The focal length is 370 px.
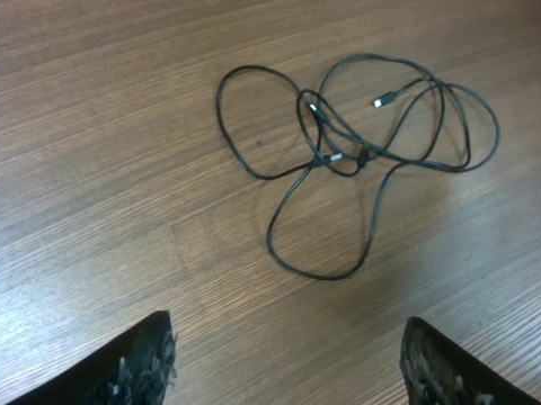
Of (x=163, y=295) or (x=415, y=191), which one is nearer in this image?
(x=163, y=295)

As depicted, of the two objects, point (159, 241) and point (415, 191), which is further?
point (415, 191)

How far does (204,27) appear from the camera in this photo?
1.233 feet

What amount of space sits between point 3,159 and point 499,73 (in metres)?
0.539

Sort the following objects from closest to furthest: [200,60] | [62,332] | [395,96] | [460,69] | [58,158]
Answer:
[62,332], [58,158], [200,60], [395,96], [460,69]

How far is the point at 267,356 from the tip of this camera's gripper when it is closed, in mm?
259

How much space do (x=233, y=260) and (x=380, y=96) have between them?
0.239 meters

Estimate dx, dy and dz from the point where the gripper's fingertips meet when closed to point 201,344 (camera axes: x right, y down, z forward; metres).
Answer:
(-0.065, 0.091, 0.229)

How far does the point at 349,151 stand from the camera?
1.248 ft

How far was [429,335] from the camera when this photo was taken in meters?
0.078

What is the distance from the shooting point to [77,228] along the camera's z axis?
323 millimetres

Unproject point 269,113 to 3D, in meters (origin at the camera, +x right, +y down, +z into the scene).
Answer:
(0.000, -0.091, 0.372)

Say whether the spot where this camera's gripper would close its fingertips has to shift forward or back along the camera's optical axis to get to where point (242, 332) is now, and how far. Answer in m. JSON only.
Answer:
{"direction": "forward", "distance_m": 0.236}

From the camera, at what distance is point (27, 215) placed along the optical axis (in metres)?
0.318

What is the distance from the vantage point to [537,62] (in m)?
0.450

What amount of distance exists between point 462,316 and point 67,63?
463mm

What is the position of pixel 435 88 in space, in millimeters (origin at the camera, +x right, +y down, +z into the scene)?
(193, -134, 415)

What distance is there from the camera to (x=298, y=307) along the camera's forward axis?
344mm

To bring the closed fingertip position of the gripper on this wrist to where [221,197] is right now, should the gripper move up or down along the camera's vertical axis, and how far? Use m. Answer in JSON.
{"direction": "up", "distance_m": 0.039}

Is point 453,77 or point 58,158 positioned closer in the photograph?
point 58,158

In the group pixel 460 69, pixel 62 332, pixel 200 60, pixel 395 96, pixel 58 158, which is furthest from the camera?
pixel 460 69

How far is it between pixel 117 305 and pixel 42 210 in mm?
103

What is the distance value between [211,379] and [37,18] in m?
0.365

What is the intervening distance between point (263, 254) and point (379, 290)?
0.403 ft

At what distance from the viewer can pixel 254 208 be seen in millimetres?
353

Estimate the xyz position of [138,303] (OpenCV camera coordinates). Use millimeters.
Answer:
(-114, 87, 321)

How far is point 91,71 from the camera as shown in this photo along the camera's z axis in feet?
1.143
